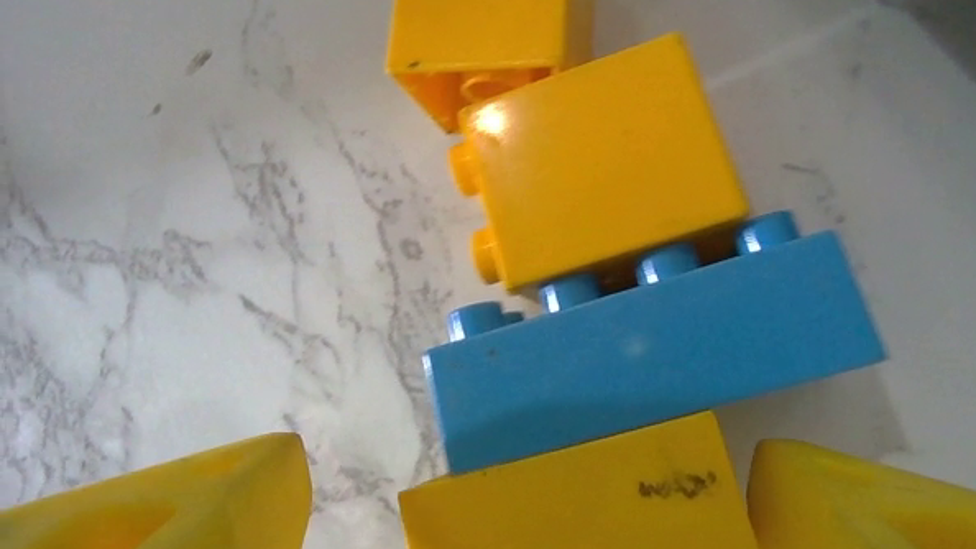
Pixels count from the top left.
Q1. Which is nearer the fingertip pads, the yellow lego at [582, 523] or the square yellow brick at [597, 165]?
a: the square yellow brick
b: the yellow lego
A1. b

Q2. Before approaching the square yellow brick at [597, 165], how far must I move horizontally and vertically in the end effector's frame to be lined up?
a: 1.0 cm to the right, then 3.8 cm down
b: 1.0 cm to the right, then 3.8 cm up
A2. b

